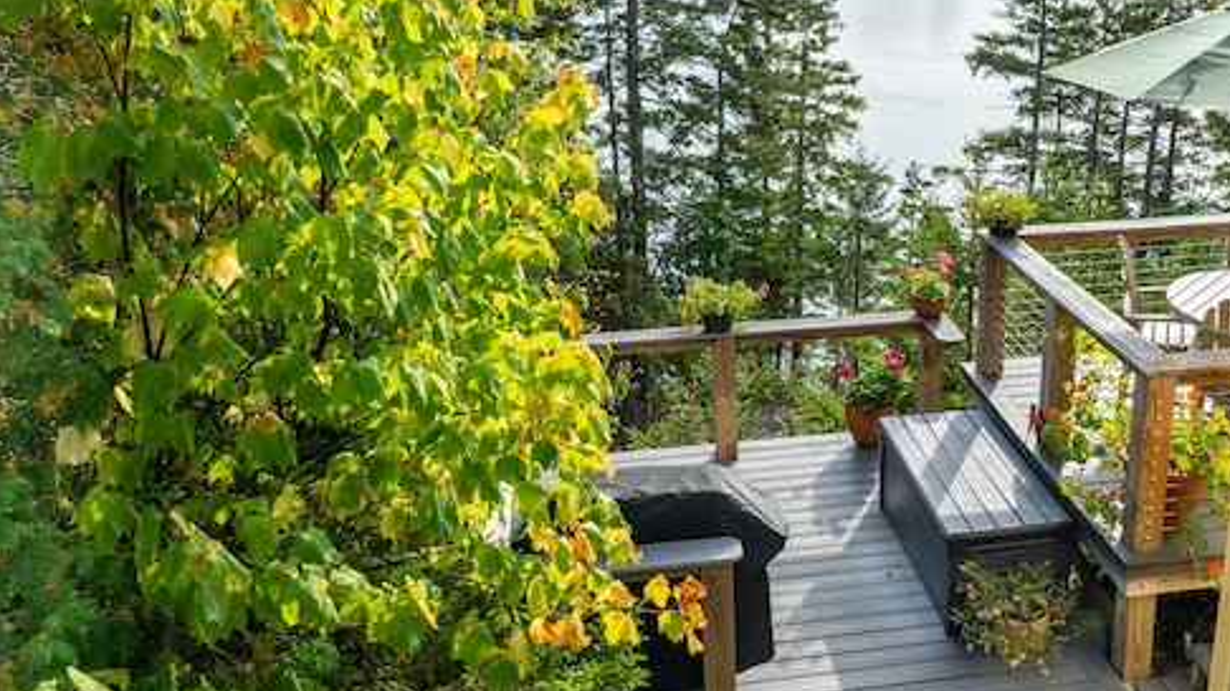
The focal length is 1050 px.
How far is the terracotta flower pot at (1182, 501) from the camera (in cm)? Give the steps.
Edge pixels: (1177, 473), (1177, 529)
Physical size ≈ 26.4 cm
Size in pixels = 529 - 473 = 56 px
Depth = focal length · physical size / size in pixels = 1050 · 26.4 / 56 = 495.0 cm
